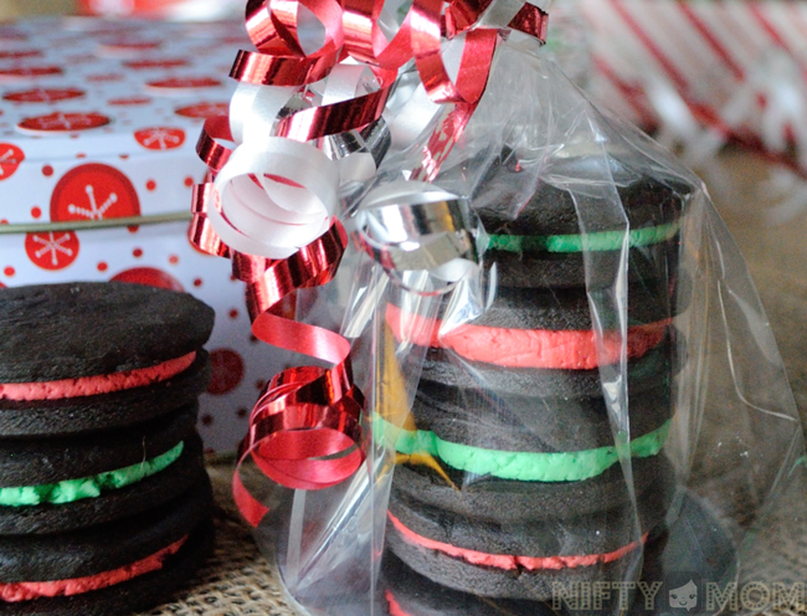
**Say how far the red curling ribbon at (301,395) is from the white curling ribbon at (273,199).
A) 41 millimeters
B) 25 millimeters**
A)

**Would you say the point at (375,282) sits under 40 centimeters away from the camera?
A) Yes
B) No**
A)

